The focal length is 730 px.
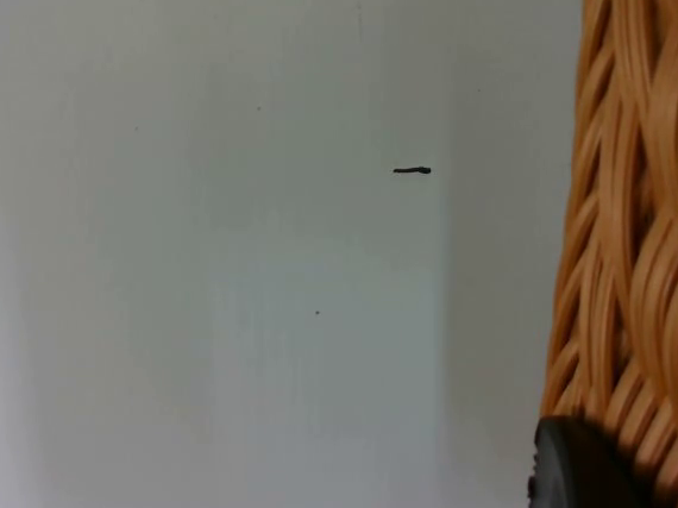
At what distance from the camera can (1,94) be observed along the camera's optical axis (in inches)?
7.40

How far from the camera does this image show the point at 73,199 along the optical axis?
0.200m

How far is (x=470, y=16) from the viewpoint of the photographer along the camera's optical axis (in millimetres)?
237

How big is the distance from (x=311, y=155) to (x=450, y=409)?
4.32 inches

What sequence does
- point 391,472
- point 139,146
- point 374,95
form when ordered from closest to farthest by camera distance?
1. point 139,146
2. point 374,95
3. point 391,472

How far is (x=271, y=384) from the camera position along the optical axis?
0.776 ft

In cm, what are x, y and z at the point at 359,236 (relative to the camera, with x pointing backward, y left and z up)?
(-23.9, -0.7, 0.6)

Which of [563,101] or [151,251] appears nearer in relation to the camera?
[151,251]

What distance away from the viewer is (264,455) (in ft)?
0.789

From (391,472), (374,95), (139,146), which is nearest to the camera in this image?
(139,146)

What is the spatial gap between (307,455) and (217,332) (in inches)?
2.22

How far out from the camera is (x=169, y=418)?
22.4cm

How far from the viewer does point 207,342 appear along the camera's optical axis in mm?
224

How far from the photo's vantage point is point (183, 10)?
0.664ft

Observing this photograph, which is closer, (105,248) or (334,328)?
(105,248)

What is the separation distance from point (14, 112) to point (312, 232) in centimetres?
9.1

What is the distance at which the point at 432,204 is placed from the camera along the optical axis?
248mm

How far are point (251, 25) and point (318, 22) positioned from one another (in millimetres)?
21

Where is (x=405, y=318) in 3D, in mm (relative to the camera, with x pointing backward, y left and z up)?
(-253, -23, -22)

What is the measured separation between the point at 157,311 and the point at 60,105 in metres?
0.063

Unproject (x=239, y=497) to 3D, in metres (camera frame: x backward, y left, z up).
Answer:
(-0.240, 0.033, -0.080)

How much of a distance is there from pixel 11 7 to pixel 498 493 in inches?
9.27
